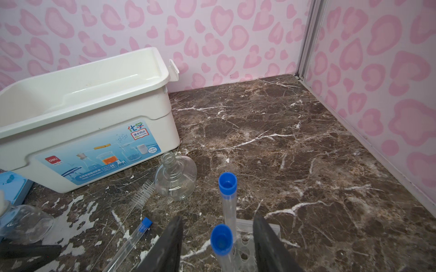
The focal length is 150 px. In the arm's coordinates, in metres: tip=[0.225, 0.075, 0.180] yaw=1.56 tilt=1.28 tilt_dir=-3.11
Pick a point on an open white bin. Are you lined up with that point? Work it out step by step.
Open white bin: pixel (94, 112)
Where the gripper would land if it went straight down: (232, 270)
Error right in the image ≈ -0.197 m
Error up in the image ≈ 0.170 m
Image right, in the arm's axes = (cos(yaw), sin(yaw)) = (cos(1.56), sin(1.56)) = (0.011, 1.000)
Image up, in the arm's axes = (-sin(yaw), cos(yaw)) = (-1.000, 0.011)
Move = error right × image right + error up × image up = -0.197 × (0.011, 1.000) + 0.170 × (-1.000, 0.011) = (-0.172, -0.195) m
Goal = tip + move = (0.225, 0.075) + (-0.172, -0.195) = (0.053, -0.120) m
Length of the move = √((-0.172)² + (-0.195)²) = 0.260 m
Lined up (within 0.02 m)? 0.260 ≥ 0.02, so no
